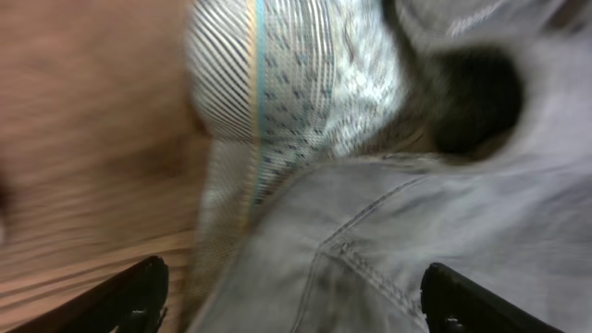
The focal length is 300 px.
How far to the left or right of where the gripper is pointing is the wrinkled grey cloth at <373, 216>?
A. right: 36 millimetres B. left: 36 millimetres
A.
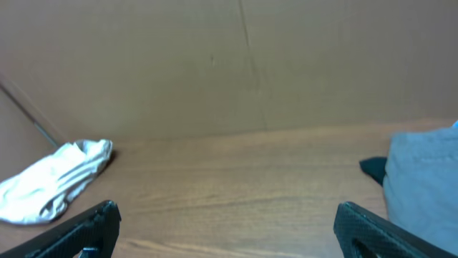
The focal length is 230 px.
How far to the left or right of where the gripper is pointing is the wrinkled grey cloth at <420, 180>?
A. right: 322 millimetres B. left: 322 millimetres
A.
